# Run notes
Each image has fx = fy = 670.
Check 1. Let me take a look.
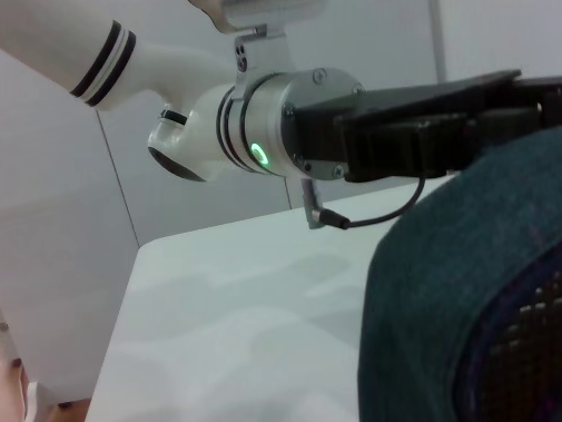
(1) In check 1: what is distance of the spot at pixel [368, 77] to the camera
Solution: 149.9 centimetres
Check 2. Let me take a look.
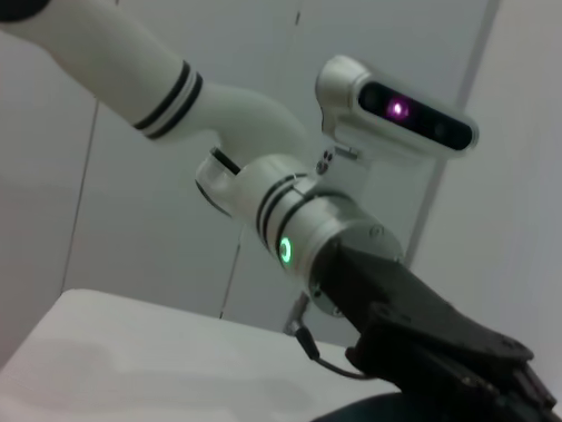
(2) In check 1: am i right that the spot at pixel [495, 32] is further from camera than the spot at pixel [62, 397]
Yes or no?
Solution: no
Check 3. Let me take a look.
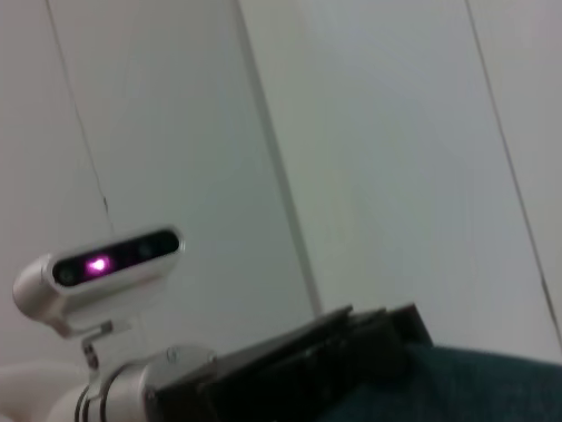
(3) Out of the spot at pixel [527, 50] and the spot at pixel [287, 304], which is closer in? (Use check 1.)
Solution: the spot at pixel [287, 304]
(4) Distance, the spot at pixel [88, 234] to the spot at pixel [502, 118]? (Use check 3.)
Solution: 101.6 centimetres
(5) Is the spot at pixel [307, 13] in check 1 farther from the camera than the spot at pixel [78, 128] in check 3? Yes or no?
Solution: no
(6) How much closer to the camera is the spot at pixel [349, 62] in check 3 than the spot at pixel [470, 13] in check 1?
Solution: 31.9 centimetres
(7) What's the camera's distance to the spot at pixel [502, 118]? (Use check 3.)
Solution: 65.7 centimetres
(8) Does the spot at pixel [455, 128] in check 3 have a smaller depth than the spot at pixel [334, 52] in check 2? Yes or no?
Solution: yes
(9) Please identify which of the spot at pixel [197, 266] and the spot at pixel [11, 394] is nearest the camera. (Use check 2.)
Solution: the spot at pixel [11, 394]
